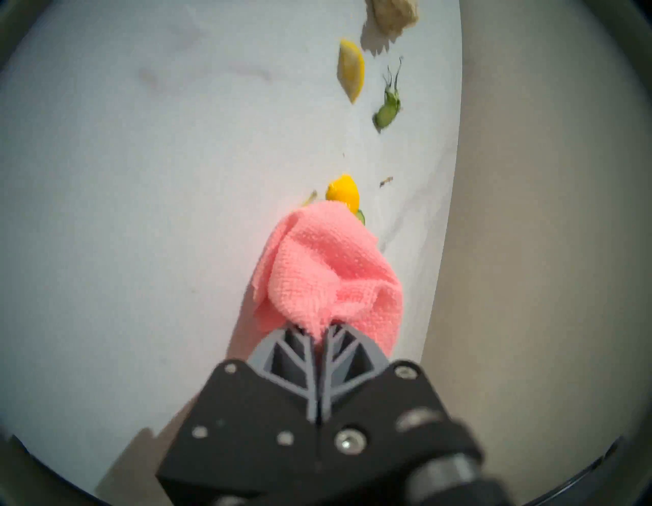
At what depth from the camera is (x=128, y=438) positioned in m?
0.073

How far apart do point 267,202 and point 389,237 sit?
0.627 feet

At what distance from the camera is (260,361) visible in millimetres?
77

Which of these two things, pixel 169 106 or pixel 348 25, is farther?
pixel 348 25

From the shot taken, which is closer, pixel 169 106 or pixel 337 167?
pixel 169 106

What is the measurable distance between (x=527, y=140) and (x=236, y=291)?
95.2 centimetres

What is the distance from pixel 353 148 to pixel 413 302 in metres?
0.385

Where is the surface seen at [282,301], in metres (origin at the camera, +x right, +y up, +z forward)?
(-0.016, -0.022, 0.102)

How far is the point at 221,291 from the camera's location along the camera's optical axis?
103mm

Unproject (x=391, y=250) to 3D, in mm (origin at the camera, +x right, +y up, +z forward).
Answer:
(82, -1, 293)

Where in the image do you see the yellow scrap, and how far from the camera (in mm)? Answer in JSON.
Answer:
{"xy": [342, 192], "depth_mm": 158}

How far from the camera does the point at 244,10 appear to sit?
0.270 feet

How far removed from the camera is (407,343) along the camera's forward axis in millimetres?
514

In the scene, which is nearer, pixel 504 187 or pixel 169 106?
pixel 169 106

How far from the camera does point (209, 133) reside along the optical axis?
0.085 meters

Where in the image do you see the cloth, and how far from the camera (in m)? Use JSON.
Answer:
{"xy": [328, 268], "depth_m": 0.124}

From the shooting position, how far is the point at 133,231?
70 mm

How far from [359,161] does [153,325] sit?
6.57 inches

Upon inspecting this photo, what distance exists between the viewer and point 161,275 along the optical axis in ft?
0.263
